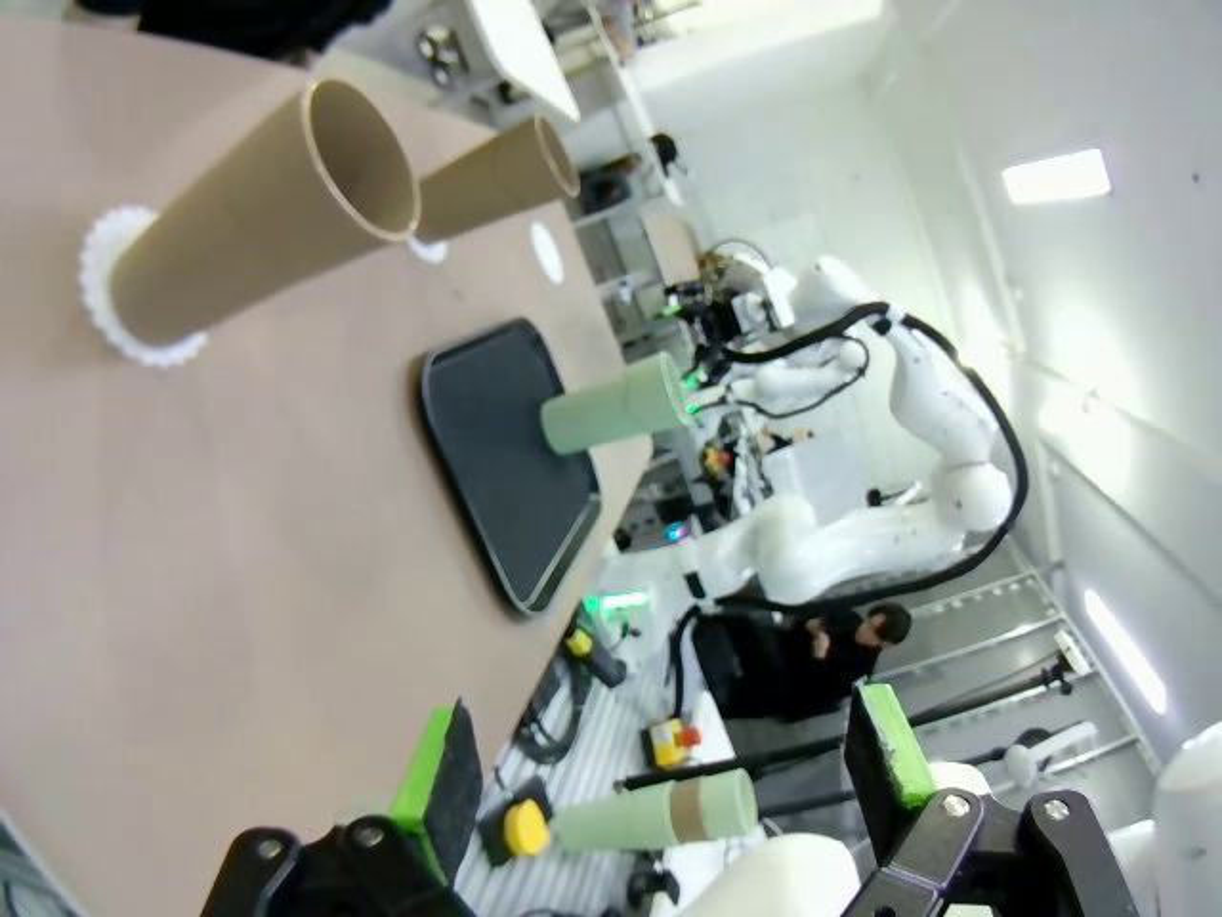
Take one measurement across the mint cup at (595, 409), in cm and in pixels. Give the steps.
Real size ≈ 16.4 cm
Edges: (543, 423), (680, 388)
Size in pixels = √((680 − 543)² + (423 − 388)²) = 141 px
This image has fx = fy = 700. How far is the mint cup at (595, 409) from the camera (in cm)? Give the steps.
Distance = focal length × real size / size in pixels = 700 × 16.4 / 141 = 81.4 cm
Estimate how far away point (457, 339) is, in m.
0.632
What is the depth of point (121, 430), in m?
0.288
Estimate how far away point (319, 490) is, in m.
0.427
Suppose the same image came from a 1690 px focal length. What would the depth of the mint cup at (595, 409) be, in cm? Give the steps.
Distance = focal length × real size / size in pixels = 1690 × 16.4 / 141 = 196.6 cm
